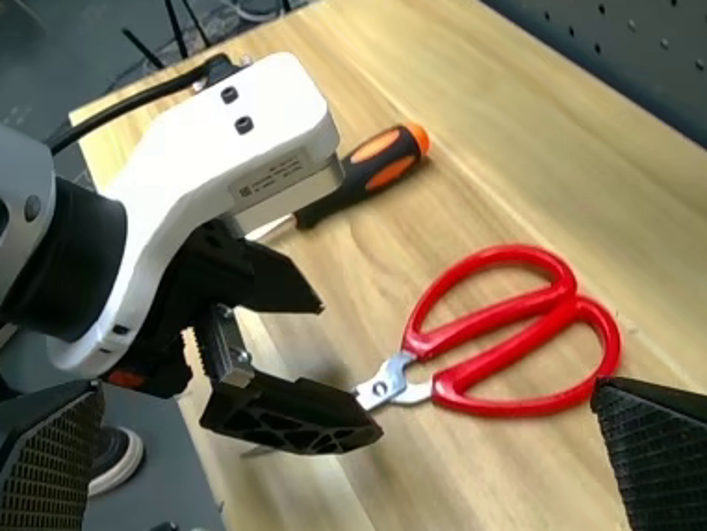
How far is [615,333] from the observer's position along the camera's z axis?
1.045 ft

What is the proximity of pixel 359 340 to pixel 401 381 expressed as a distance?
37 mm

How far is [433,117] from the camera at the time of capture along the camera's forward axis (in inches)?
18.03

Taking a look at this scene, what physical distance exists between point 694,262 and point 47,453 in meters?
0.33

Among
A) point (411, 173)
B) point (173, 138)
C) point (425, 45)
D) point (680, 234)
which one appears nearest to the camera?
point (173, 138)

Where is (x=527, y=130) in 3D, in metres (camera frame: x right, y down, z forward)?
(0.096, -0.074, 0.432)

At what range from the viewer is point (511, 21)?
0.52 meters

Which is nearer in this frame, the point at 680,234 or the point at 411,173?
the point at 680,234

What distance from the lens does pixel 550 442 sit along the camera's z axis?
296 mm

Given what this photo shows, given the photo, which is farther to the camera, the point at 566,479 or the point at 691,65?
the point at 691,65

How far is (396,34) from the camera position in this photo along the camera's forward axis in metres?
0.53

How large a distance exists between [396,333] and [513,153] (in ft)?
0.44

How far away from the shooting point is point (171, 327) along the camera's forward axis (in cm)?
22.5

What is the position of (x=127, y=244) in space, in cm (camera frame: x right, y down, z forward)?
(-6.6, -0.6, 21.1)

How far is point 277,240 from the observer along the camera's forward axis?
40.8 centimetres

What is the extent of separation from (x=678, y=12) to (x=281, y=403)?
0.911 feet

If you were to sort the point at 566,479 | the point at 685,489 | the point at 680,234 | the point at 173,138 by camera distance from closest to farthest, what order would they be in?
1. the point at 685,489
2. the point at 173,138
3. the point at 566,479
4. the point at 680,234

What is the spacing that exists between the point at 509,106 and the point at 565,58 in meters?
0.06

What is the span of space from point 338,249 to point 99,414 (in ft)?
0.99

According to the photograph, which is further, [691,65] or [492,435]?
[691,65]

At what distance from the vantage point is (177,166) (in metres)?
0.21

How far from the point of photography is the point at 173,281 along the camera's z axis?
0.22 meters

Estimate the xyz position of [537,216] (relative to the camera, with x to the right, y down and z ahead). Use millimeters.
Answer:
(92, -24, 385)
